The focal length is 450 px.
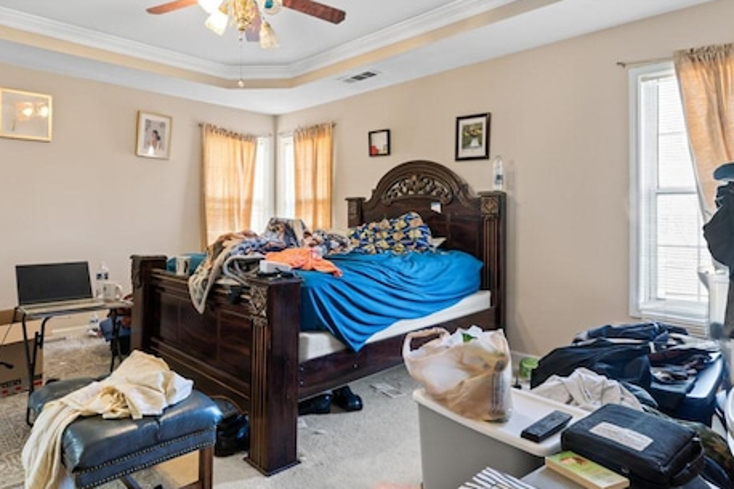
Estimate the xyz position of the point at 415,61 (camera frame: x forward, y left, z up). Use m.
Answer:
(4.16, -0.43, 1.70)

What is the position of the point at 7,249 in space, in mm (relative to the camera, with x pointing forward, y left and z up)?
(3863, 3375, -48)

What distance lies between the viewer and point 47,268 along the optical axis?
325cm

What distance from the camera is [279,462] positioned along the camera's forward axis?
221cm

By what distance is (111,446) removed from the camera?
5.03 ft

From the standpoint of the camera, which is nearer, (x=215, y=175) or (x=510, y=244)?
(x=510, y=244)

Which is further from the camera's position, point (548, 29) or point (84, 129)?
point (84, 129)

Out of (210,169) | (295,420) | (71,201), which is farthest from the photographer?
(210,169)

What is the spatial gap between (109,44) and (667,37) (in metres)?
4.47

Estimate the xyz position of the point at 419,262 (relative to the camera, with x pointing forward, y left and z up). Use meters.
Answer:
(3.46, -0.37, -0.12)

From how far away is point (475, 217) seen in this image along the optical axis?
4.19 metres

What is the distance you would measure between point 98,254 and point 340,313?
3314mm

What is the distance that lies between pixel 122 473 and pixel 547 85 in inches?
153

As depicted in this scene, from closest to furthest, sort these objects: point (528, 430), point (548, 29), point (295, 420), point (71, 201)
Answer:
point (528, 430) < point (295, 420) < point (548, 29) < point (71, 201)

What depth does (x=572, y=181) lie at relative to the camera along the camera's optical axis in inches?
148

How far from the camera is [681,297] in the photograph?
3415 millimetres

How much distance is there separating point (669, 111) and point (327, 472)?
128 inches

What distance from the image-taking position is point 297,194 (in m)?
5.85

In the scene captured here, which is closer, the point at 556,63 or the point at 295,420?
the point at 295,420

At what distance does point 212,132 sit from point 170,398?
4235mm

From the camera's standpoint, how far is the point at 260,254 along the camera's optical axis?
9.00 ft

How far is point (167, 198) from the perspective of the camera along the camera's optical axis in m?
5.04

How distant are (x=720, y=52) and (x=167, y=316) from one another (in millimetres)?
3952
